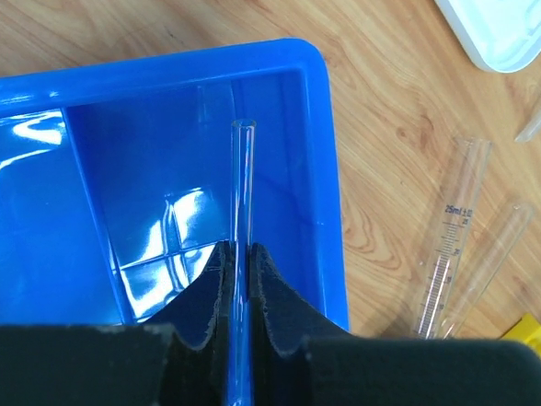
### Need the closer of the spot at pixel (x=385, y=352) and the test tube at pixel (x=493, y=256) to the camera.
spot at pixel (x=385, y=352)

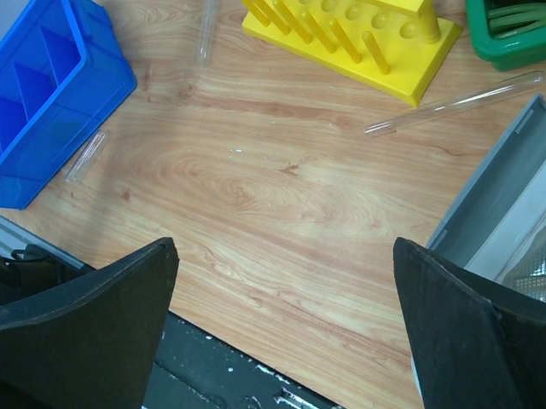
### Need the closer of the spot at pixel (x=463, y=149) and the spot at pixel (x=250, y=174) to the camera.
spot at pixel (x=463, y=149)

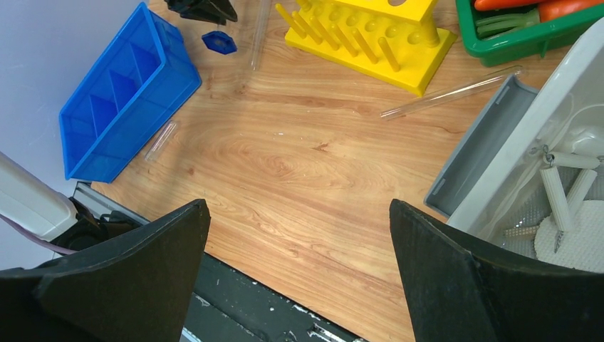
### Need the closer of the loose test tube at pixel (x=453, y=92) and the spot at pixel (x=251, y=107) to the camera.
loose test tube at pixel (x=453, y=92)

